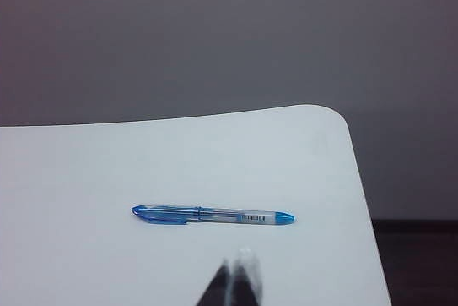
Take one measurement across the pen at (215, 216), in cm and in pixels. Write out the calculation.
Physical size ~ 15.2 cm
Opposite edges: (133, 214), (295, 218)
Size in pixels = sqrt((295 - 133)**2 + (218 - 214)**2) = 162 px
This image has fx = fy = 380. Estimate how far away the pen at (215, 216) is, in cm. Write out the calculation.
Depth = focal length * physical size / size in pixels = 380 * 15.2 / 162 = 35.7 cm
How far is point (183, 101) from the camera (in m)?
0.882
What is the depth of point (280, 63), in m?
0.809
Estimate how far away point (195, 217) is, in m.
0.356
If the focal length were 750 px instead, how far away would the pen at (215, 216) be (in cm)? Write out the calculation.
Depth = focal length * physical size / size in pixels = 750 * 15.2 / 162 = 70.4 cm
